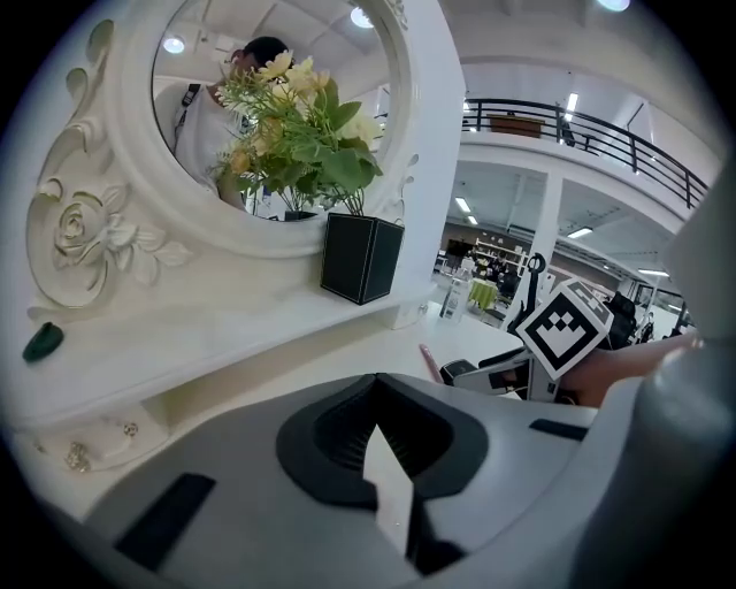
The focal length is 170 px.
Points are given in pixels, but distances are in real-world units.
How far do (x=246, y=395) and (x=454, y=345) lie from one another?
381 millimetres

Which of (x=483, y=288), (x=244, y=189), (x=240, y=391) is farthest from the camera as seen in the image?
(x=483, y=288)

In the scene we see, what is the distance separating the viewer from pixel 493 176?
7.586 feet

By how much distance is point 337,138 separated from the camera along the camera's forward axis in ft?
0.431

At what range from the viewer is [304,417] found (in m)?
0.061

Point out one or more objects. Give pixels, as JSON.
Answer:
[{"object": "ornate white mirror", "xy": [104, 230]}]

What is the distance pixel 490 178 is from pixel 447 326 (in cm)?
352.3

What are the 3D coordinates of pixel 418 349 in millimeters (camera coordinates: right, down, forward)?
(90, 110, 321)

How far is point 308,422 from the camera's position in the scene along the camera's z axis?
5.7cm

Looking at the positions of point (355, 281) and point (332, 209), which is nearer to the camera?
point (355, 281)

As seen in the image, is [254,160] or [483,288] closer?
[254,160]

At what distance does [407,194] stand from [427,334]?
0.356 metres

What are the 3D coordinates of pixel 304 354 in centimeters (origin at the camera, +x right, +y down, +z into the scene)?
(-10.4, 9.7, 25.0)

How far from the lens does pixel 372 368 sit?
0.829ft

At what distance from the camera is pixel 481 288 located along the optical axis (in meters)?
3.437

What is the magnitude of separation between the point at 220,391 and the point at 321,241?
0.248m

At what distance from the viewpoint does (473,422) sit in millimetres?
54

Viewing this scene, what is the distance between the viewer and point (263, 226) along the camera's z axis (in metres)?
0.190
